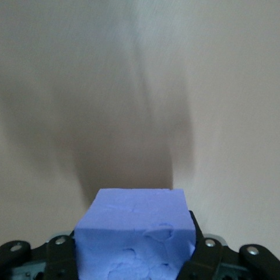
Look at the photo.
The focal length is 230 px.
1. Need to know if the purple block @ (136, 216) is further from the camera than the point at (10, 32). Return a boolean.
False
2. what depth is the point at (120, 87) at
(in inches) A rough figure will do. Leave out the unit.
7
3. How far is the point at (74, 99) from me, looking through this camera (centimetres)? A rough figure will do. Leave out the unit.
18
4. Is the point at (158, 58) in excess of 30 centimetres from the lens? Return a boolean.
False
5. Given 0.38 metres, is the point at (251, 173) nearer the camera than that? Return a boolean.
True
